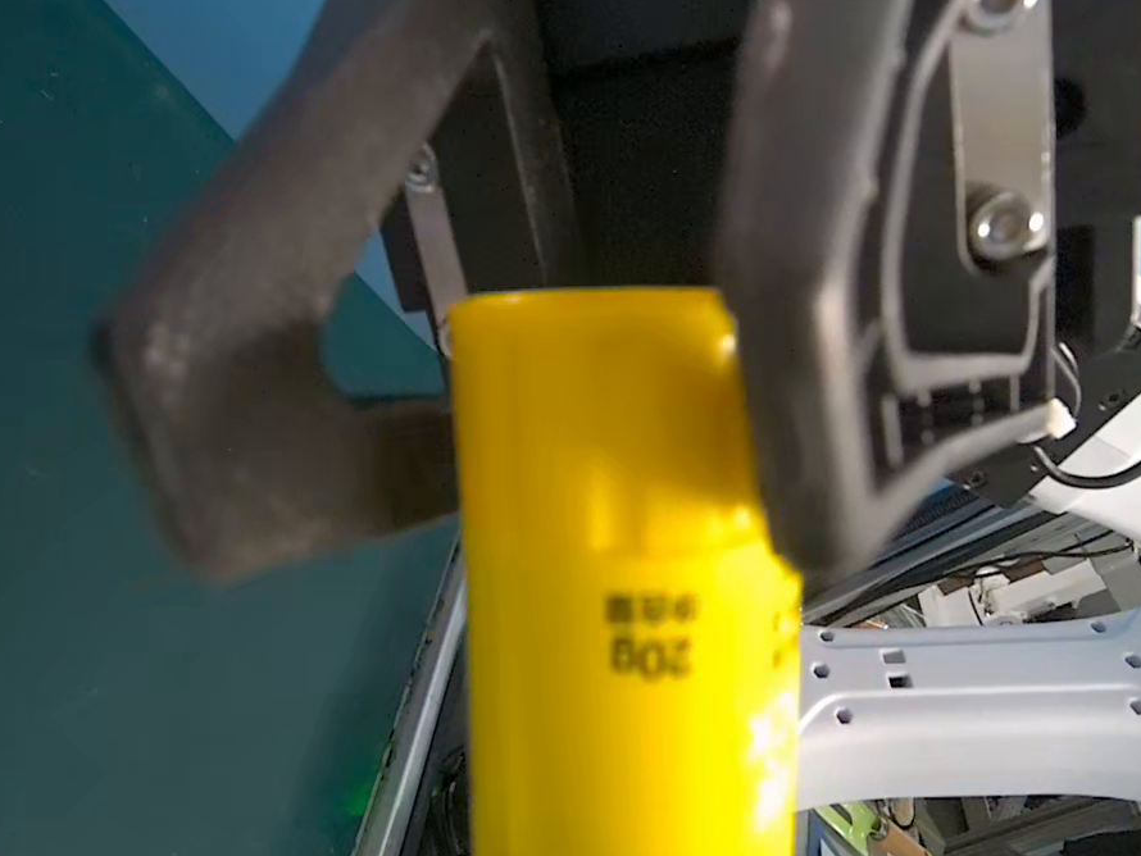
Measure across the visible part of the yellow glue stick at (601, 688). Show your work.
Physical size ≈ 2.7 cm
Opposite edges: (470, 694), (796, 681)
Apparent size = √((796 - 470)² + (694 - 681)²) = 326 px
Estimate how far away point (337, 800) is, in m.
0.34
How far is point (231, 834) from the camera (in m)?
0.30
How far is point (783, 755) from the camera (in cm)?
7.1
